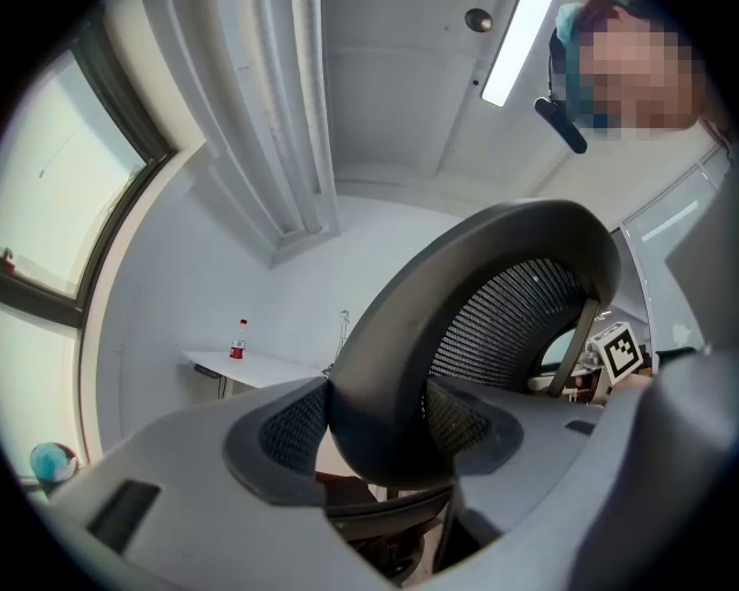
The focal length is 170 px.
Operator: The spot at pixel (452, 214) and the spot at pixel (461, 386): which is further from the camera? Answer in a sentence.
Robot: The farther one is the spot at pixel (452, 214).
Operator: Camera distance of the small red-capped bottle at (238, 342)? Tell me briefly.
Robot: Approximately 701 millimeters.
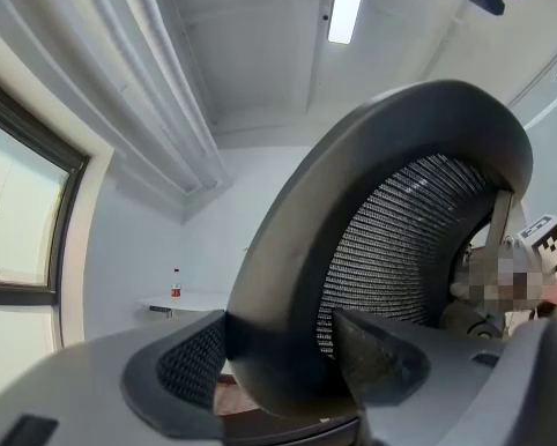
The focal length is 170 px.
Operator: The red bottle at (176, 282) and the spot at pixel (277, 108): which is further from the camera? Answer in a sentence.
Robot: The farther one is the spot at pixel (277, 108).
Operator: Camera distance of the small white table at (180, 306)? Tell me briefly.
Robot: Approximately 916 millimeters.
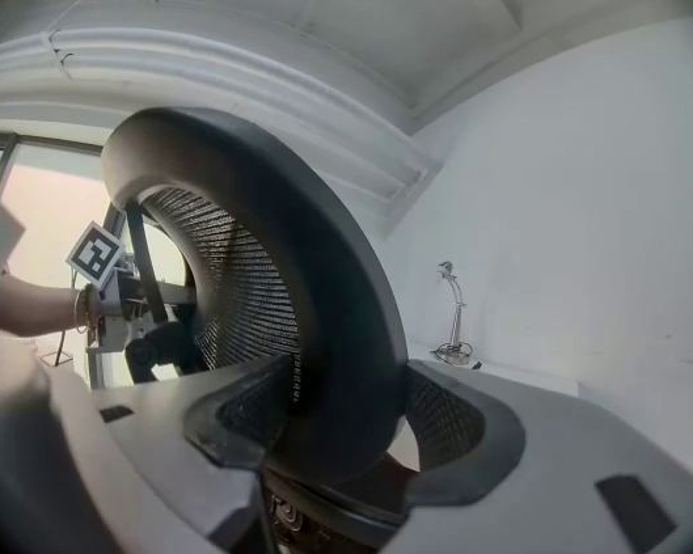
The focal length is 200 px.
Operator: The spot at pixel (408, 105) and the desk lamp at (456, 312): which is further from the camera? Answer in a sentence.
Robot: The farther one is the spot at pixel (408, 105).
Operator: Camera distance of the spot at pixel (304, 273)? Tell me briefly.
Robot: Approximately 83 millimeters.
